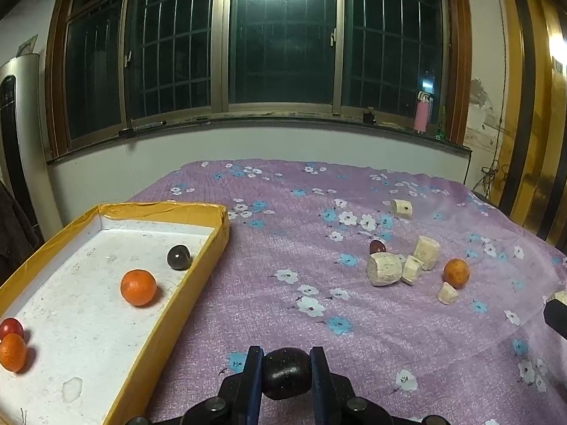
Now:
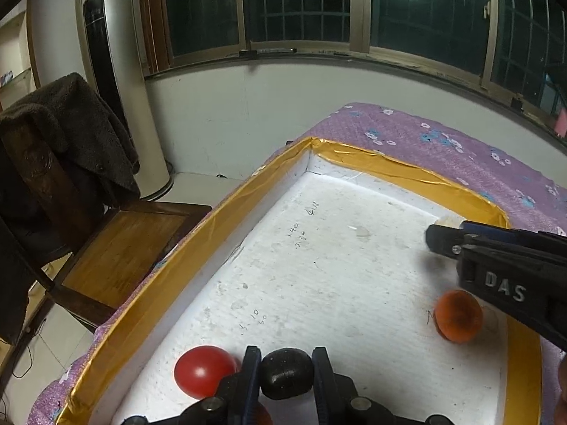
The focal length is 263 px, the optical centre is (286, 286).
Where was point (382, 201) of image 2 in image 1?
[139, 235]
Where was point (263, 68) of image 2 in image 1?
[140, 144]
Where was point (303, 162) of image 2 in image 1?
[95, 224]
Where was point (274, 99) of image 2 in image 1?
[151, 172]
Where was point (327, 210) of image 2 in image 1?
[99, 251]
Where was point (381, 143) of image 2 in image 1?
[180, 193]
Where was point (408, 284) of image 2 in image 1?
hidden
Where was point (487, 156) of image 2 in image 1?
[297, 171]
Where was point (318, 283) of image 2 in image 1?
[74, 291]
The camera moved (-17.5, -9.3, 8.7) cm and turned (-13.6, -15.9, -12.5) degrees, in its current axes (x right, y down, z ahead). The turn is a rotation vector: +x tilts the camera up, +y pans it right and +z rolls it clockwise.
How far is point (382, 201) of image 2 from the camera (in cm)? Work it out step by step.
Same point in image 1: (139, 235)
Lens distortion: too large to triangulate
Estimated depth ≈ 23.3 cm
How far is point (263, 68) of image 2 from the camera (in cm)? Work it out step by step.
Same point in image 1: (140, 144)
Lens distortion: too large to triangulate
Estimated depth ≈ 96.5 cm
